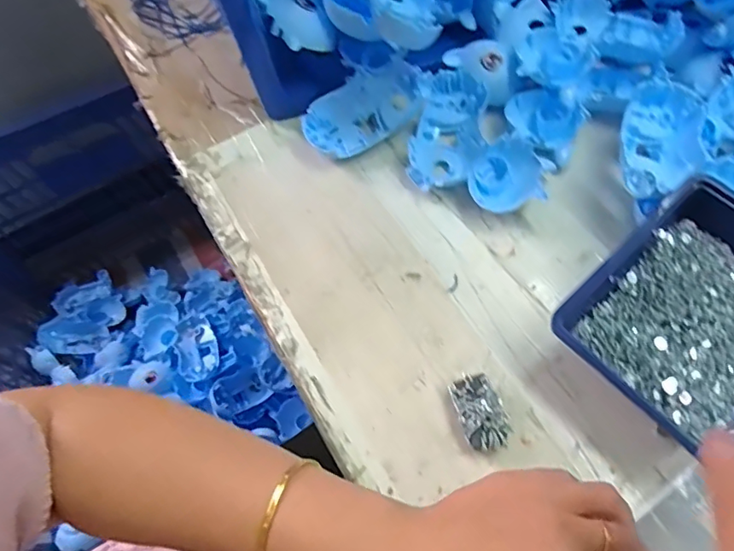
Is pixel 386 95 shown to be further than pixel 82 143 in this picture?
No

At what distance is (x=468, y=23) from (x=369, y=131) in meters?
0.153

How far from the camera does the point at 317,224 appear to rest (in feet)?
1.559

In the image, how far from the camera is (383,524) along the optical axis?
0.822 ft

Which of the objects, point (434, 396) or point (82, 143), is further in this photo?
point (82, 143)

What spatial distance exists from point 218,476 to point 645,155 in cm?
41.5

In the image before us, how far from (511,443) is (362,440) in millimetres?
107

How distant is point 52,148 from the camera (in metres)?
1.072

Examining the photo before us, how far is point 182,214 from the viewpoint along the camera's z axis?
1309 millimetres

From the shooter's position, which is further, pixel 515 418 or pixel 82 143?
pixel 82 143

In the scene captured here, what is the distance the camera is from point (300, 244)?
0.465 meters

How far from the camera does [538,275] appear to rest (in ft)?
1.388

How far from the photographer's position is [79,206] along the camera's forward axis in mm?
1229

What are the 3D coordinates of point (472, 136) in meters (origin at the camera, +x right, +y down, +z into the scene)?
(0.102, -0.133, 0.489)

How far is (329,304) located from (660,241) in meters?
0.263

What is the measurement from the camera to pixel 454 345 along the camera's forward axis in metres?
0.402

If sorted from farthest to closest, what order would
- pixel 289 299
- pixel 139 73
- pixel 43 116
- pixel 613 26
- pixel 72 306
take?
pixel 72 306 > pixel 43 116 > pixel 139 73 > pixel 613 26 > pixel 289 299

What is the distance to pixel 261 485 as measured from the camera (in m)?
0.264

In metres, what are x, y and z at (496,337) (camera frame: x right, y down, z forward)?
(0.104, 0.049, 0.403)

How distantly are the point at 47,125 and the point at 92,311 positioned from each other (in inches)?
15.70

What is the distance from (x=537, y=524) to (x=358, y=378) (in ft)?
0.633

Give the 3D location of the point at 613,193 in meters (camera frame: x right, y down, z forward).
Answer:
(0.234, -0.078, 0.469)

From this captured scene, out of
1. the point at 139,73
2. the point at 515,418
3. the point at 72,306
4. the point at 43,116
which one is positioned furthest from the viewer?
the point at 72,306
